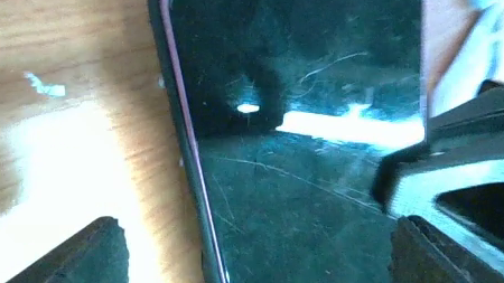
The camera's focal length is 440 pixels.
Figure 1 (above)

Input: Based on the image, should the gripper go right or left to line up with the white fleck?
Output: left
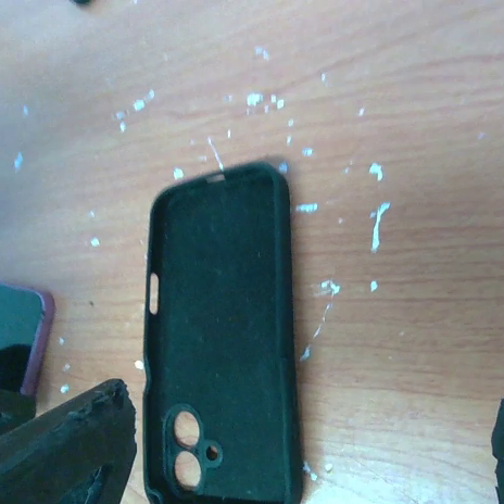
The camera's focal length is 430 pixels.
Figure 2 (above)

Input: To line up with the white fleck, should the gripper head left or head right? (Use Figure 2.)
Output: right
